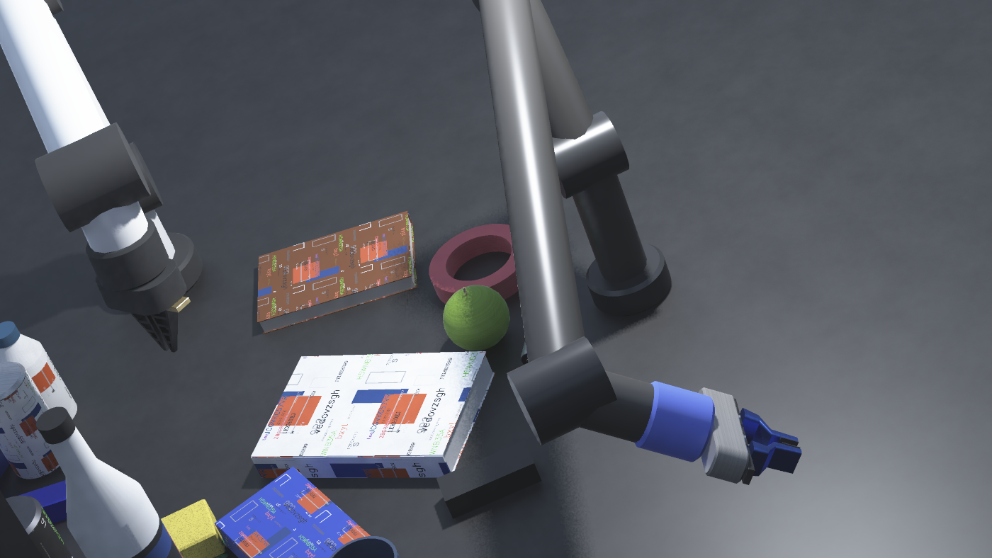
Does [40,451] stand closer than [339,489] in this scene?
No

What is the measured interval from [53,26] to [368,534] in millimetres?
643

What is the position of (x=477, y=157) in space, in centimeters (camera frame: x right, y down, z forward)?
(-2.1, -14.3, 260.8)

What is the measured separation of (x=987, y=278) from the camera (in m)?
2.17

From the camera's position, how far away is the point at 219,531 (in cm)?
219.9

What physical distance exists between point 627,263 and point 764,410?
0.786 ft

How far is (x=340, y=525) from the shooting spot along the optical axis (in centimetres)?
213.3

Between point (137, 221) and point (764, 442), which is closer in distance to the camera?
point (764, 442)

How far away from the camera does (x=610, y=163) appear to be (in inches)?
86.34

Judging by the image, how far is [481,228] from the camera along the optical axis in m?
2.46

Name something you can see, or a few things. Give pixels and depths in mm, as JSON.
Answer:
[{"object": "bottle", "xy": [103, 499], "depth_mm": 1986}]

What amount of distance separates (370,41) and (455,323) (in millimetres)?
709

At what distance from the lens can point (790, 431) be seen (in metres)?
2.09

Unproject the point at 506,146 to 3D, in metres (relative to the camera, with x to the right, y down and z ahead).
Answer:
(0.010, -0.118, 1.981)

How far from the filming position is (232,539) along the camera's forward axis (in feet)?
7.11

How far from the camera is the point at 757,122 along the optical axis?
248.7 cm

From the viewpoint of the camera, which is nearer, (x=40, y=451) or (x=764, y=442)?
(x=764, y=442)

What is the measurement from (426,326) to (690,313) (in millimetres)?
301
